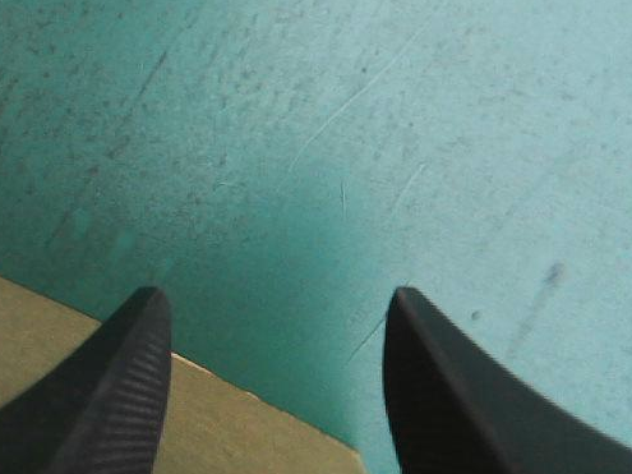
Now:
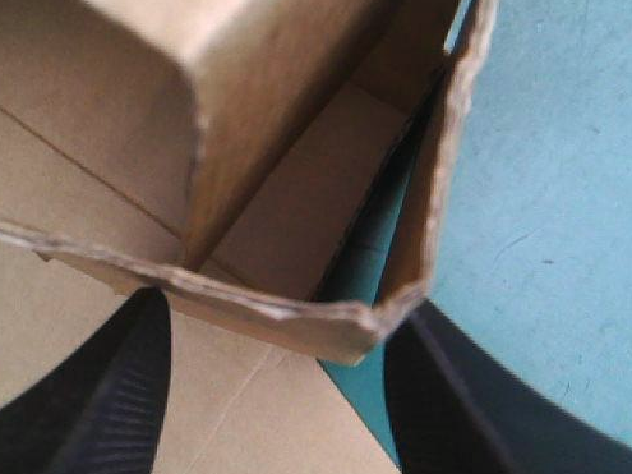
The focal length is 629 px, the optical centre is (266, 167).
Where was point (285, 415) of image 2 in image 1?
out of view
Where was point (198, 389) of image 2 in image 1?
out of view
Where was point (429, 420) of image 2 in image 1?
on the gripper
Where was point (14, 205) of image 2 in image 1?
out of view
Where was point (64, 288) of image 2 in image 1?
out of view
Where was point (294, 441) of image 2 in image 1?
out of view
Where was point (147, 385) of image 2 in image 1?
on the gripper
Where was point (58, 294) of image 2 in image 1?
out of view
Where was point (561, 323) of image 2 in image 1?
out of view
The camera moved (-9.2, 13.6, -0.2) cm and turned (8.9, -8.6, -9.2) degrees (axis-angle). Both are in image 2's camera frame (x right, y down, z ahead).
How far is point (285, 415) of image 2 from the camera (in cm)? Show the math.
In image 1: out of view, so can't triangulate
Depth ≈ 25.6 cm
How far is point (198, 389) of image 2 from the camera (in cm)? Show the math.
In image 1: out of view, so can't triangulate
Depth ≈ 26.3 cm
